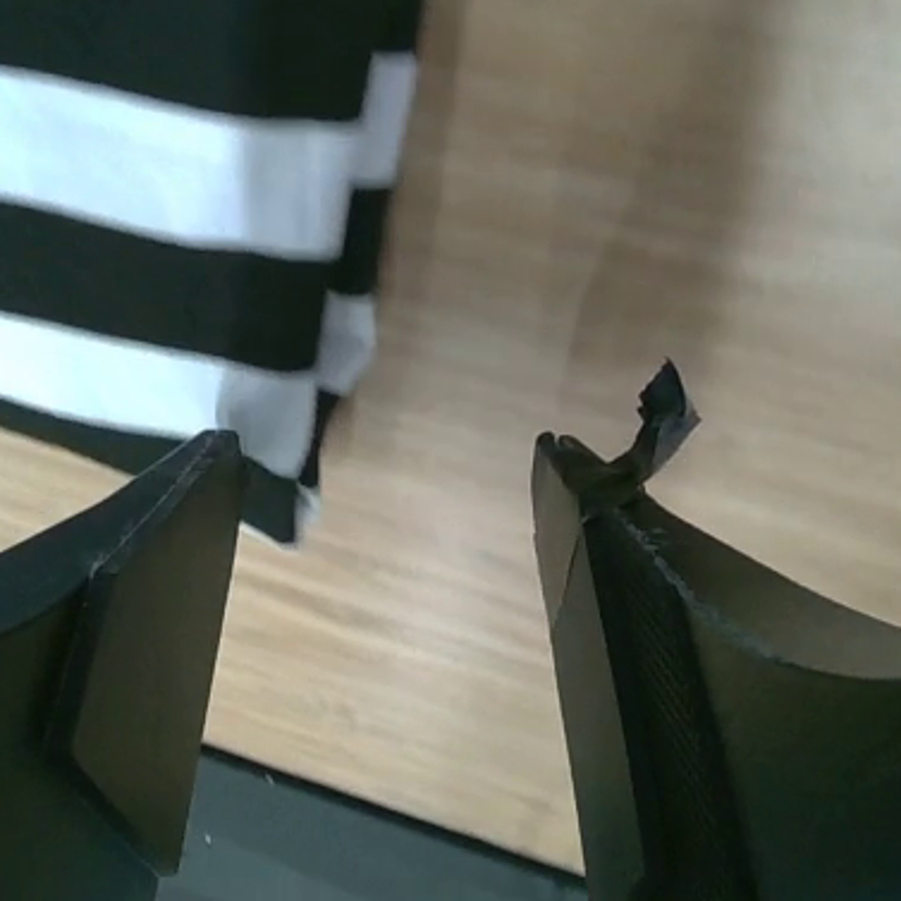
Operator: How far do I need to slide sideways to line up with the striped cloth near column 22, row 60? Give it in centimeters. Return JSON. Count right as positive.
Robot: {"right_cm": -5.3}
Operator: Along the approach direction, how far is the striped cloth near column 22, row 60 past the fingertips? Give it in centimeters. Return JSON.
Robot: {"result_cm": 3.6}
